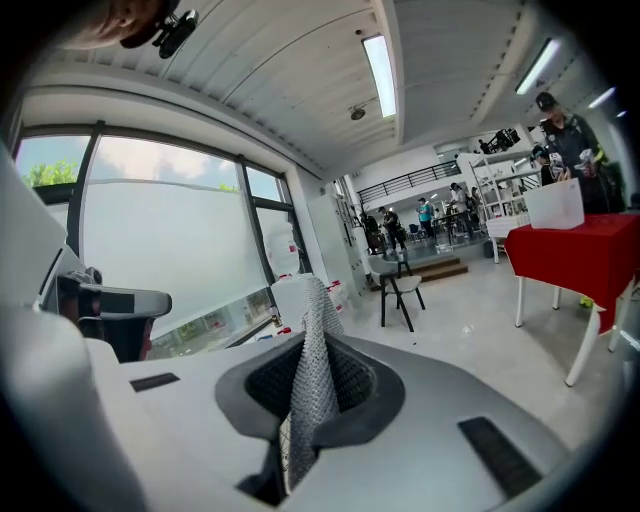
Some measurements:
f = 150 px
dist the surface at <274, 196> to the surface at <307, 130>?

1.18m.

Please compute the straight-line distance between the surface at <290, 344> and the surface at <350, 132>.

3.14m.

What is the true 3D distance from the surface at <299, 176> to the surface at <180, 224>?

2.01m.

Range to the surface at <231, 197>?

1.56m.

Let me know the depth of the surface at <274, 196>.

2.33m.

Say the depth of the surface at <290, 344>.

0.08m.

From the camera, how far is the surface at <307, 130>?

1.93m.

what depth is the surface at <180, 224> at

1.05m.

